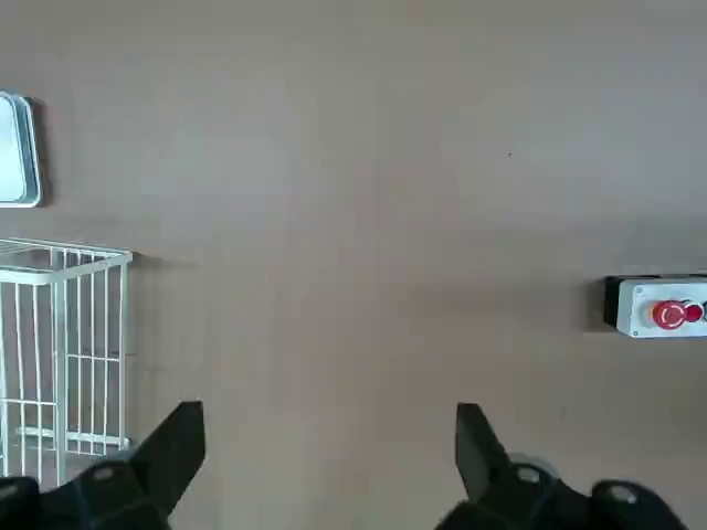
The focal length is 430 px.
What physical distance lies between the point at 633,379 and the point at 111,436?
31.36 inches

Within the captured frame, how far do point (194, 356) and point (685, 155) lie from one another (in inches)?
29.30

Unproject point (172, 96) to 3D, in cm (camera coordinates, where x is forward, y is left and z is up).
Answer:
(57.2, 24.5, 23.5)

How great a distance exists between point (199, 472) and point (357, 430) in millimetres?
259

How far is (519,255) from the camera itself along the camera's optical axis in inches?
23.72

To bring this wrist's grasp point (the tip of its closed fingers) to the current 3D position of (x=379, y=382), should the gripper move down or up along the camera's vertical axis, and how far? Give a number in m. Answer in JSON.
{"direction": "down", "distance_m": 0.115}

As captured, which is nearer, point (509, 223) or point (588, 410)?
point (509, 223)

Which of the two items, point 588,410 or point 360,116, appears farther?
point 588,410

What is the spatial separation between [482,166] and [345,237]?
8.31 inches

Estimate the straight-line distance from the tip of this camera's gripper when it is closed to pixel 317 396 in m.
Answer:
0.509

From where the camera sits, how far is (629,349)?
2.046ft

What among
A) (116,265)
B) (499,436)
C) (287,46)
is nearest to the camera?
(287,46)

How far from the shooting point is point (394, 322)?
24.48 inches

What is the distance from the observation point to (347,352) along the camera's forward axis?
630 mm

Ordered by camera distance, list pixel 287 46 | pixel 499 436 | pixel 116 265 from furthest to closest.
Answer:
1. pixel 499 436
2. pixel 116 265
3. pixel 287 46

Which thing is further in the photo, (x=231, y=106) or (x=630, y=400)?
(x=630, y=400)

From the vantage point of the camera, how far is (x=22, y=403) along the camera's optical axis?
0.623 m

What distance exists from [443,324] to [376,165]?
24.5 cm

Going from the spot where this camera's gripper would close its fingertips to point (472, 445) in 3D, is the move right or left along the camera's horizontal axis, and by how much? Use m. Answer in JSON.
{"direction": "right", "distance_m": 0.040}

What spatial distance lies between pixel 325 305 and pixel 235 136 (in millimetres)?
264

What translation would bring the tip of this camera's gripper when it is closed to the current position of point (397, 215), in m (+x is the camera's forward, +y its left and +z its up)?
(0.439, -0.066, 0.127)

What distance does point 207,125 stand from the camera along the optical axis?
578 millimetres

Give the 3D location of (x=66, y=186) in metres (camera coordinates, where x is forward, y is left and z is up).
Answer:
(0.595, 0.404, 0.119)

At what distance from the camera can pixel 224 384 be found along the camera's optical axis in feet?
2.107

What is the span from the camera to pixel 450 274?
1.996 feet

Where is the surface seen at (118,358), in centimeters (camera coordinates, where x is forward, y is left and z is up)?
(63.4, 35.2, -13.0)

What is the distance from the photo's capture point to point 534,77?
562 millimetres
